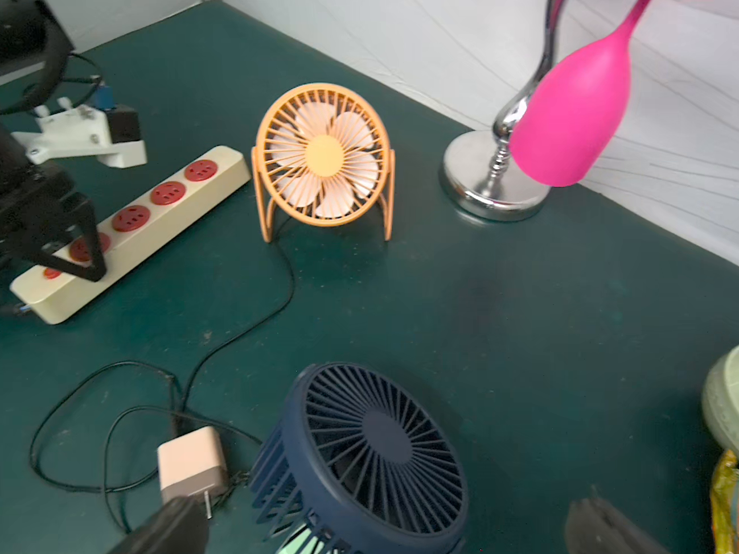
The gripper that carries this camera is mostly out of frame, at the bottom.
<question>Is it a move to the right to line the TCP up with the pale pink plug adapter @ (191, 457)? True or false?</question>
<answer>false</answer>
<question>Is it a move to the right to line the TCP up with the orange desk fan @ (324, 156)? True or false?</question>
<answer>false</answer>
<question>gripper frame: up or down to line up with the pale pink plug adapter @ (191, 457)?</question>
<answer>It's down in the gripper's frame.</answer>
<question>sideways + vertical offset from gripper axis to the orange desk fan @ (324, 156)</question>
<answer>It's 5.9 centimeters left and 3.8 centimeters up.</answer>
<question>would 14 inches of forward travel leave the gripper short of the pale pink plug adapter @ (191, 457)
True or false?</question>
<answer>false</answer>
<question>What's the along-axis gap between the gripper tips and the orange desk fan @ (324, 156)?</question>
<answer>Looks like 35.5 centimeters.</answer>
